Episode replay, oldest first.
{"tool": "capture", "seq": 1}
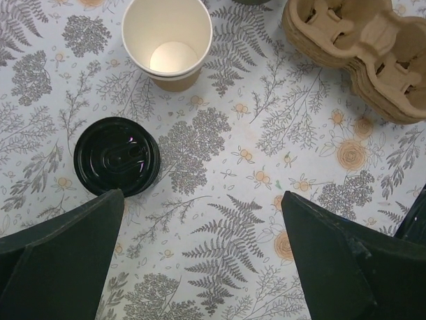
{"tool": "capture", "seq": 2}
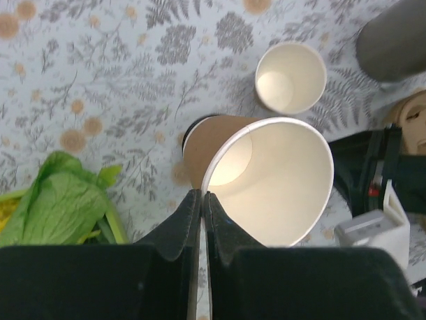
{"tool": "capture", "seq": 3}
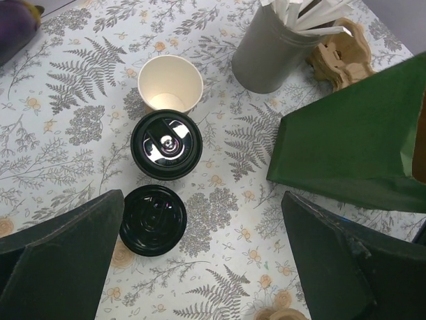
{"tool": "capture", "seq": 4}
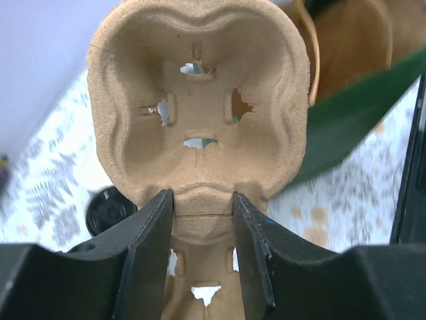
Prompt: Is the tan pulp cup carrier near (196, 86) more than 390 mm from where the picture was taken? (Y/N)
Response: N.

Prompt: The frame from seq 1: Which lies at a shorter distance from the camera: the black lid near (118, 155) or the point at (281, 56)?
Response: The black lid near (118, 155).

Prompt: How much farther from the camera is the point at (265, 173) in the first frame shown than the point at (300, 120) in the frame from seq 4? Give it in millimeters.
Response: 228 mm.

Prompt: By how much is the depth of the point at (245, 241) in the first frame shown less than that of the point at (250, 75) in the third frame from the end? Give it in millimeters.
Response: 69 mm.

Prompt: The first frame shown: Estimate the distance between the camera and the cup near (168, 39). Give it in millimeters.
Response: 346 mm.

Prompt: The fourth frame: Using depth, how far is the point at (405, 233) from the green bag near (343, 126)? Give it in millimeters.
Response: 284 mm.

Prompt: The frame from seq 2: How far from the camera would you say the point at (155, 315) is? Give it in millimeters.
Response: 36 mm.

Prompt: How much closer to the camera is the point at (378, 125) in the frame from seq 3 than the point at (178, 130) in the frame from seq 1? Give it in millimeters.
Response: 99 mm.

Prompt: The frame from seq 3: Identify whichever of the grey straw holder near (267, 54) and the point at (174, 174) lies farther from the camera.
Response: The grey straw holder near (267, 54).

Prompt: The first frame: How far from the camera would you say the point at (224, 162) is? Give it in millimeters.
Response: 362 mm.

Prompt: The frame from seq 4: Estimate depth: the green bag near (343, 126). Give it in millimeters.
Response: 294 mm.

